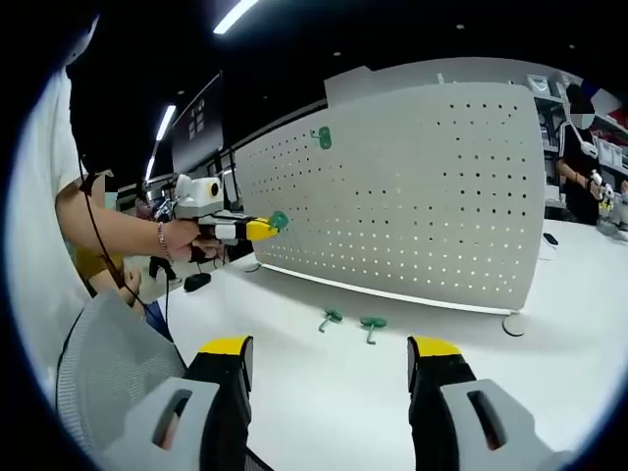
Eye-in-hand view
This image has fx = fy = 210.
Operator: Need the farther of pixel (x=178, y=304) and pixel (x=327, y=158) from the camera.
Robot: Pixel (x=178, y=304).
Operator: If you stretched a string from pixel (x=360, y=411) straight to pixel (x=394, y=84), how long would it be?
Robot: 316.7 cm.
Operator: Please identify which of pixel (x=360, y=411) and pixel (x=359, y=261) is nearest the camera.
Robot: Pixel (x=360, y=411).
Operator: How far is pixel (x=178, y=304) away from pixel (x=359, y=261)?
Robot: 49.7 cm.
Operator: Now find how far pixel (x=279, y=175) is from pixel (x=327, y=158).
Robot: 14.5 cm.
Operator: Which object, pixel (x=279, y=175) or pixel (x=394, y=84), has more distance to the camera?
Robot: Pixel (x=394, y=84).
